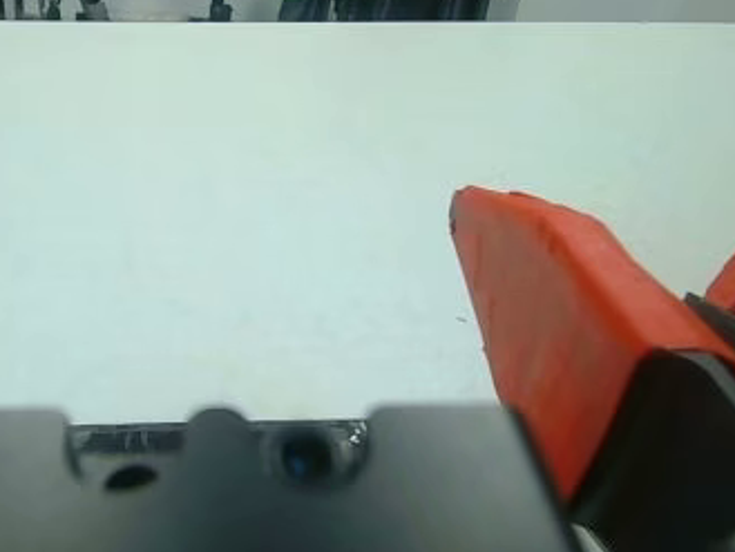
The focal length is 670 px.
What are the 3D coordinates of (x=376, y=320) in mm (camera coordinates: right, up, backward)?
(3, -15, -230)

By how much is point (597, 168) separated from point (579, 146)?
0.04 metres

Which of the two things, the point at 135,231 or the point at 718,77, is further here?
the point at 718,77

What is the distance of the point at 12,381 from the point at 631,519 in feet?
0.51

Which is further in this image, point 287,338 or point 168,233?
point 168,233

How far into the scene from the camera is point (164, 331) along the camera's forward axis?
0.20 m

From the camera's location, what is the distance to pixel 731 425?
0.08m

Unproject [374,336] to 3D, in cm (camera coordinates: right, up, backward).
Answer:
(0.2, -1.9, -22.1)

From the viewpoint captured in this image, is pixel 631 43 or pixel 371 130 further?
pixel 631 43

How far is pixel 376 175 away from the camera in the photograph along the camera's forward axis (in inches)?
13.66

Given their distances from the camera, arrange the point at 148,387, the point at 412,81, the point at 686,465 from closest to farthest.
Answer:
the point at 686,465, the point at 148,387, the point at 412,81

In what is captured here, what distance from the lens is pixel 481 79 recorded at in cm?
55.1

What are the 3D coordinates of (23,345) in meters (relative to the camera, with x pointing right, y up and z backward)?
(-0.103, -0.021, -0.187)

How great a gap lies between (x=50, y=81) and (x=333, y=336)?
13.29 inches

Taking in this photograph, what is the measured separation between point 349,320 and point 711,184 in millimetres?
246

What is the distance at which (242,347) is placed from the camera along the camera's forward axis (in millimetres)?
204

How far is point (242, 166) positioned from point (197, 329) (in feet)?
0.48

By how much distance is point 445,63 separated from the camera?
0.59 meters

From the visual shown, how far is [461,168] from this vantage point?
0.37m

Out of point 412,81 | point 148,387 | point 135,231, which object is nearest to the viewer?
point 148,387

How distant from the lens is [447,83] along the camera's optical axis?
526 millimetres

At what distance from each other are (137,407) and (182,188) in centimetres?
15.2

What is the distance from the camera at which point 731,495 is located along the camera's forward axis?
76 millimetres
